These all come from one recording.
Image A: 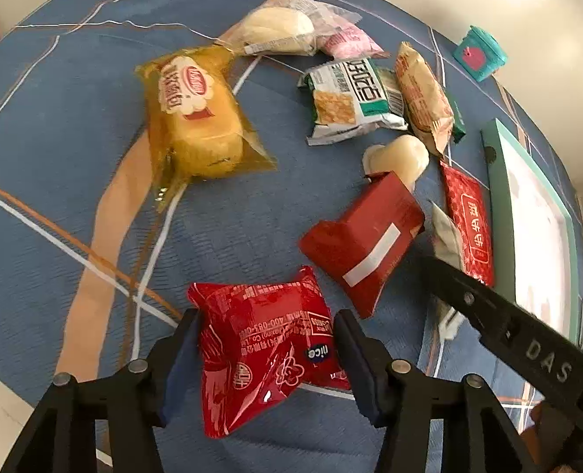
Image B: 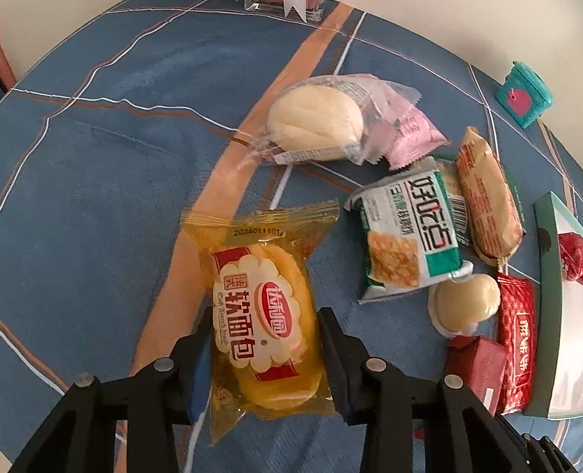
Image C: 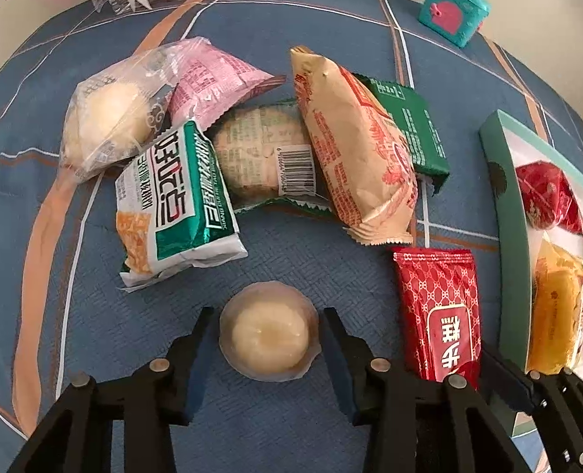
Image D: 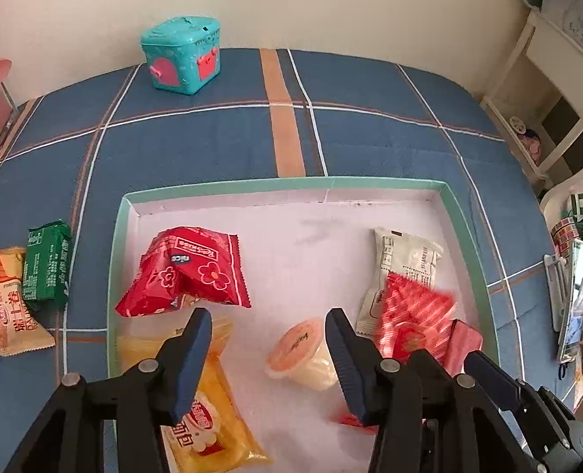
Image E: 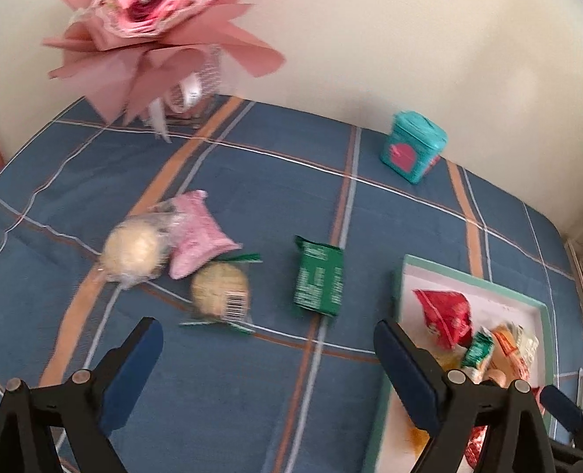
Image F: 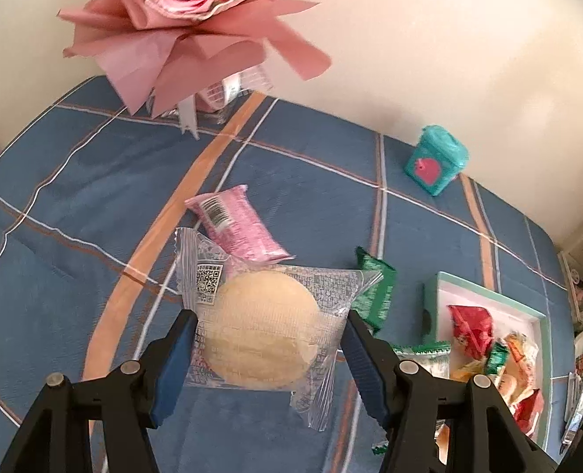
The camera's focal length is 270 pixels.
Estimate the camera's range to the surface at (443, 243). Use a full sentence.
The camera is separated from the surface at (443, 243) by 33.8 centimetres.
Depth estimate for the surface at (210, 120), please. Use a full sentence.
The surface at (210, 120) appears at a camera distance of 36.8 centimetres.
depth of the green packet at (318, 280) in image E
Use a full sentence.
Measured from the camera, the green packet at (318, 280) in image E is 24.0 centimetres away.
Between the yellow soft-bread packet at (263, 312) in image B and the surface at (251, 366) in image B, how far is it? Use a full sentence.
Measured point to point, the surface at (251, 366) in image B and the yellow soft-bread packet at (263, 312) in image B are 2.0 centimetres apart.
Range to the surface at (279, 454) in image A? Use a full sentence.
The distance from the camera to the surface at (279, 454) in image A is 11.7 centimetres.
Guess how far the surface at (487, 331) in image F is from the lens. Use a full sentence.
Seen from the camera, the surface at (487, 331) in image F lies at a depth of 21.3 centimetres.
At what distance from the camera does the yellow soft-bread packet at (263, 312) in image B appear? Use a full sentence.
The camera is separated from the yellow soft-bread packet at (263, 312) in image B by 9.1 centimetres.
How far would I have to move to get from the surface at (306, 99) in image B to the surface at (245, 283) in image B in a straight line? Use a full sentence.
The straight-line distance between the surface at (306, 99) in image B and the surface at (245, 283) in image B is 10.9 centimetres.
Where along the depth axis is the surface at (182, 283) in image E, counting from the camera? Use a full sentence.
Relative to the camera, the surface at (182, 283) in image E sits at a depth of 24.1 centimetres.
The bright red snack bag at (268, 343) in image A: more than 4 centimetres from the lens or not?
yes
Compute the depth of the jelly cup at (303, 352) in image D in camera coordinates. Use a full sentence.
The distance between the lens and the jelly cup at (303, 352) in image D is 14.6 centimetres.
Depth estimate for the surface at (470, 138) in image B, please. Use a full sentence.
The surface at (470, 138) in image B has a depth from the camera of 15.5 centimetres.
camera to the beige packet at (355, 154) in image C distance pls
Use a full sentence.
Relative to the camera, the beige packet at (355, 154) in image C sits at a depth of 10.2 centimetres.
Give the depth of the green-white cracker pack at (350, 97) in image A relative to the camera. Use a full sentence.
Along the camera's viewing axis, the green-white cracker pack at (350, 97) in image A is 16.3 centimetres out.
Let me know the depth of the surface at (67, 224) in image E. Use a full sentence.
From the lens, the surface at (67, 224) in image E is about 25.0 centimetres away.
